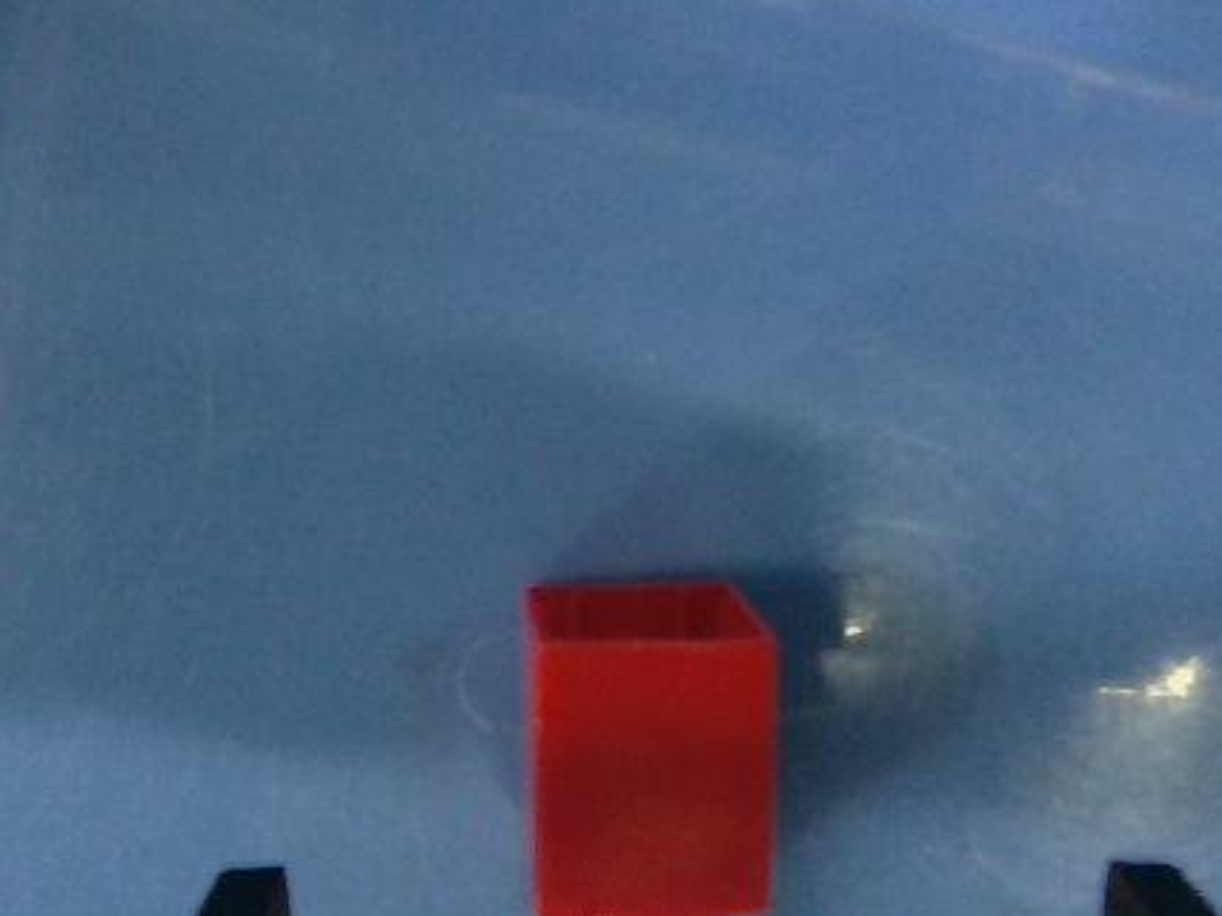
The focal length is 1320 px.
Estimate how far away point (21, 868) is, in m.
0.195
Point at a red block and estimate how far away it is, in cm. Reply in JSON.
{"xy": [653, 679], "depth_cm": 17.3}
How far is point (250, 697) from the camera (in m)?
0.196
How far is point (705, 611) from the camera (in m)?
0.195
